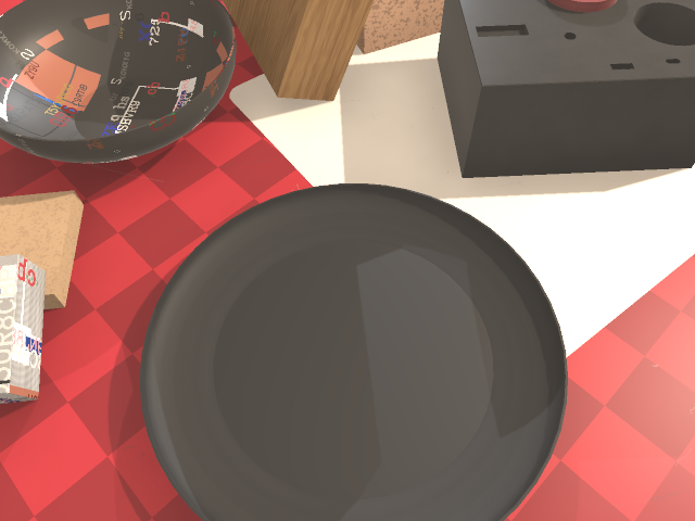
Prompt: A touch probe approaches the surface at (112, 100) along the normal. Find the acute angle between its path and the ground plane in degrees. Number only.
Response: 90

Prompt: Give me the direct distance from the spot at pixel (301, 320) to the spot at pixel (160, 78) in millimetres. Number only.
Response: 243

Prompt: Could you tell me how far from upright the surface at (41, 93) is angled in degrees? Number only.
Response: 58

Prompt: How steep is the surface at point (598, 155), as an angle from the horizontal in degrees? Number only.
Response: 90

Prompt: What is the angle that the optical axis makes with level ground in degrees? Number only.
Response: 56

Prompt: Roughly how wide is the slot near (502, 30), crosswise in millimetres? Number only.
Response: 11

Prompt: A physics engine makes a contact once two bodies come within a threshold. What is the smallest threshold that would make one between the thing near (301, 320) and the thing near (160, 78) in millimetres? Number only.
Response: 66

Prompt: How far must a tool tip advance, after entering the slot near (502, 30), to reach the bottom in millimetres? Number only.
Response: 4

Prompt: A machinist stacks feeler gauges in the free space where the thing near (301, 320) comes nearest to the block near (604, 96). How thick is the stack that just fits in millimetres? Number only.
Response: 39

